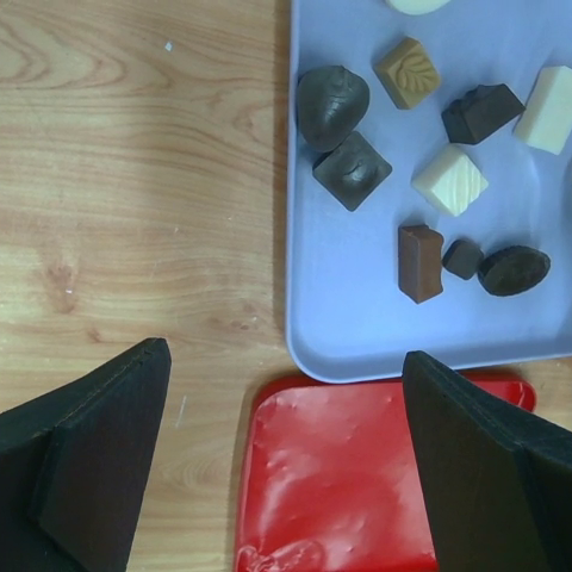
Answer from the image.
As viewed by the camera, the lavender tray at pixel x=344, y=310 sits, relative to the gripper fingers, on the right.
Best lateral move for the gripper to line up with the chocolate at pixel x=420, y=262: right.
